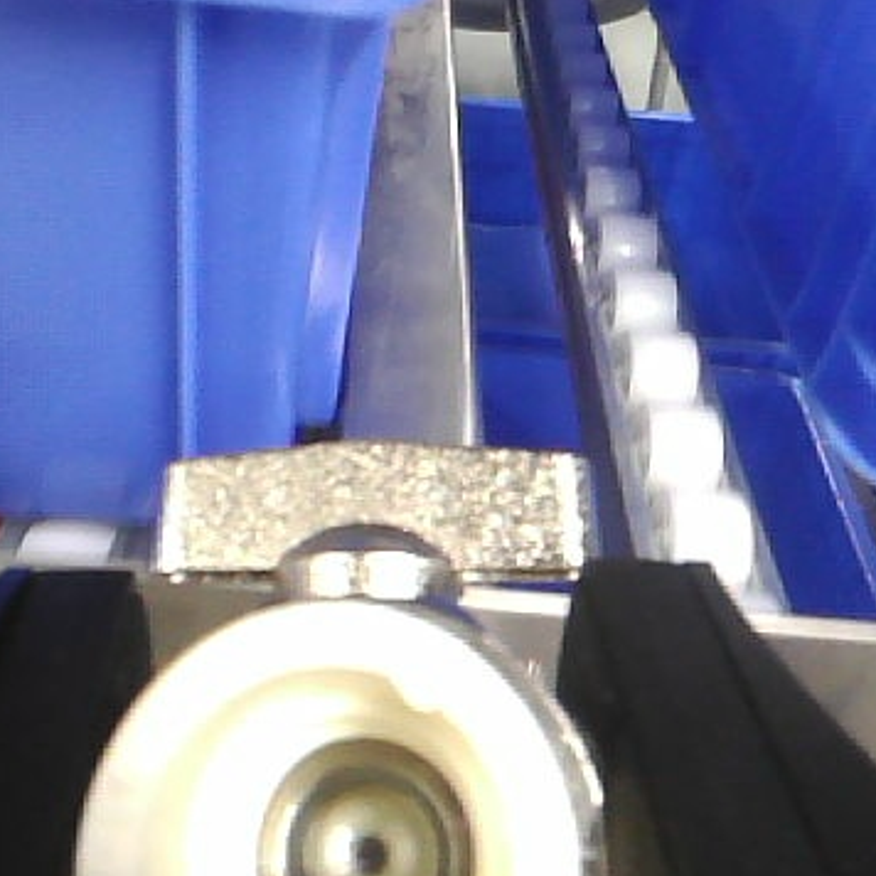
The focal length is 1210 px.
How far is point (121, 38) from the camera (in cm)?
21.6
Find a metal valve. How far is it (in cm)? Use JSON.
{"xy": [343, 803], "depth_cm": 9.1}
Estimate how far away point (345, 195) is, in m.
0.266
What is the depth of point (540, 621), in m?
0.281
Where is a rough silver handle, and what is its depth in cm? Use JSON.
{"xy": [380, 505], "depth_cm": 9.8}
